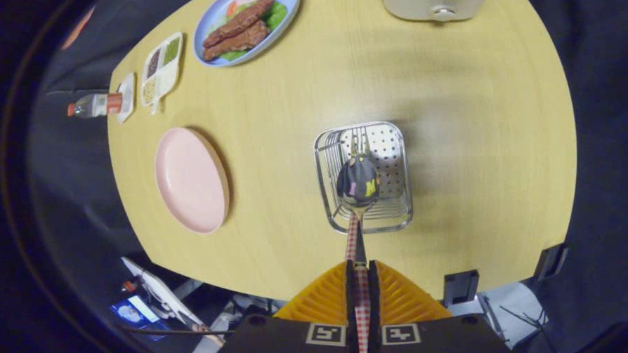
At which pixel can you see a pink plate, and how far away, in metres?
(192, 179), 0.388 metres

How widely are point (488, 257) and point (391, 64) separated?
371 mm

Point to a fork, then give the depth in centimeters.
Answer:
(358,143), 26.3 centimeters

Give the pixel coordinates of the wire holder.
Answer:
[393,218]

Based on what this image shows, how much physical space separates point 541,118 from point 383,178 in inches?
10.42

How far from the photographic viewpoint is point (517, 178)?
0.221 meters

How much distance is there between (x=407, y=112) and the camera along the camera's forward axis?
0.253 meters

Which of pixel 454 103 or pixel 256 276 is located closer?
pixel 454 103

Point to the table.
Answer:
[471, 140]

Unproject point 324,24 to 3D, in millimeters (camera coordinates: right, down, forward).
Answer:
(0, -247, 252)

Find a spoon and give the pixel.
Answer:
[358, 184]

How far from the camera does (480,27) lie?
0.587 feet

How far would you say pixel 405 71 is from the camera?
24.0cm

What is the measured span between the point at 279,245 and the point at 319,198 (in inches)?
5.01

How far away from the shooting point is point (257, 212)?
0.360 metres

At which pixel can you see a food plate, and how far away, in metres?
(247, 19), 0.241 metres

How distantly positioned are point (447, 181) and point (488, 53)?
220 mm

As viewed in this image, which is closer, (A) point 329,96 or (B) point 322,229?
(A) point 329,96

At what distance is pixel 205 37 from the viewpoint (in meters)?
0.295

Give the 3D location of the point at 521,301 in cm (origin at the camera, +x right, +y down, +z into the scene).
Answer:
(126.4, 102.0, 75.2)

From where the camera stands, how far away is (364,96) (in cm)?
26.7

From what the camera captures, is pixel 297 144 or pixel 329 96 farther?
pixel 297 144

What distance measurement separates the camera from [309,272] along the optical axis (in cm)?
36.5
